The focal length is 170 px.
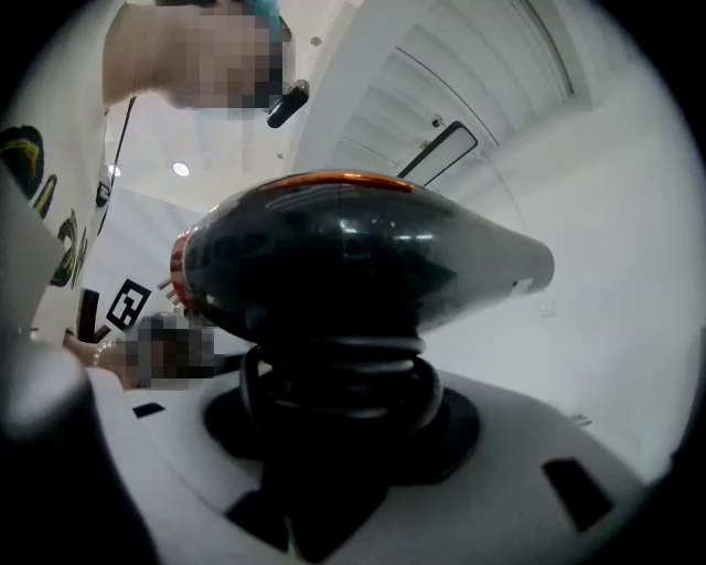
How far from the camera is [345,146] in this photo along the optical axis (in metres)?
1.12

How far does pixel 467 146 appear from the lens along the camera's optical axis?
69.4cm

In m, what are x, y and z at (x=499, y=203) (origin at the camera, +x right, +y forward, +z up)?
(1.118, 0.951, 0.580)

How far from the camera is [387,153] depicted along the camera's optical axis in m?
1.17

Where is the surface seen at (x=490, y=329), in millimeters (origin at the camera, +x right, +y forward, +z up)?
(979, 951, -347)

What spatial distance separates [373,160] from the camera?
124.1 cm

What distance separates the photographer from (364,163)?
1276 millimetres

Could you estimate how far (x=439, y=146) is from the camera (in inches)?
28.88

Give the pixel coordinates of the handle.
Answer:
(338, 380)

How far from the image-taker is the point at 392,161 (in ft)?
4.05

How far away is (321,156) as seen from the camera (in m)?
0.97
